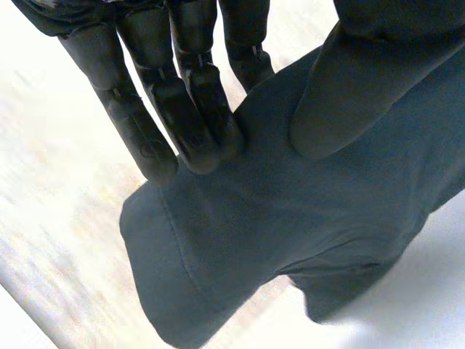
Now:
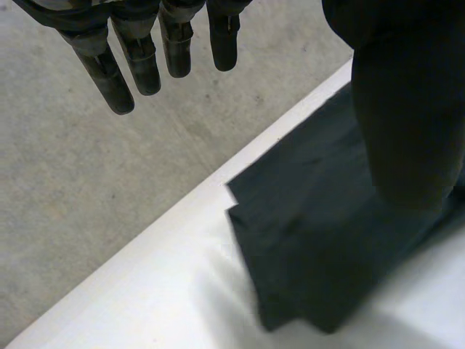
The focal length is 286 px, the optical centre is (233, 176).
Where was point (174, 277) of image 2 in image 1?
out of view
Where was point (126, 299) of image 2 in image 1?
out of view
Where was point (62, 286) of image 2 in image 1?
out of view
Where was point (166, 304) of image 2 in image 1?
out of view
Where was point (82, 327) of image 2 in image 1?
out of view
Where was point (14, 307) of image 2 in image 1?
out of view
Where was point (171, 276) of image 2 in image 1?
out of view
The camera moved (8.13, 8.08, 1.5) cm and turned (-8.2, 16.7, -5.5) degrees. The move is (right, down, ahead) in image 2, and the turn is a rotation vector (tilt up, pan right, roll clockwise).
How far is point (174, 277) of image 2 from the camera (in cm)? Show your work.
Same point in image 1: out of view, so can't triangulate
Depth ~ 36.3 cm
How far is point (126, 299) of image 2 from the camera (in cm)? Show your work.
Same point in image 1: out of view, so can't triangulate
Depth ~ 38.8 cm
